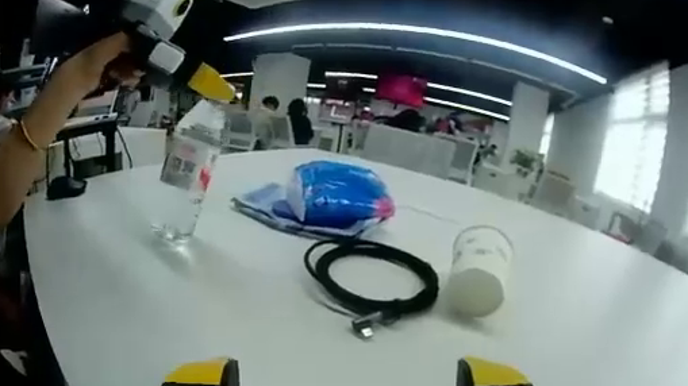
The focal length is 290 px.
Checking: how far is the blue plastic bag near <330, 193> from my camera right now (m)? 0.378 m
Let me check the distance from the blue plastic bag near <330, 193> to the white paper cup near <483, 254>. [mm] 213 mm
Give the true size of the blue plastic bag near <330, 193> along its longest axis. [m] 0.147 m
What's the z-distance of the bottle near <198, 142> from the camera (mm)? 254 mm
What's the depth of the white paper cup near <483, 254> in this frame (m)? 0.239 m
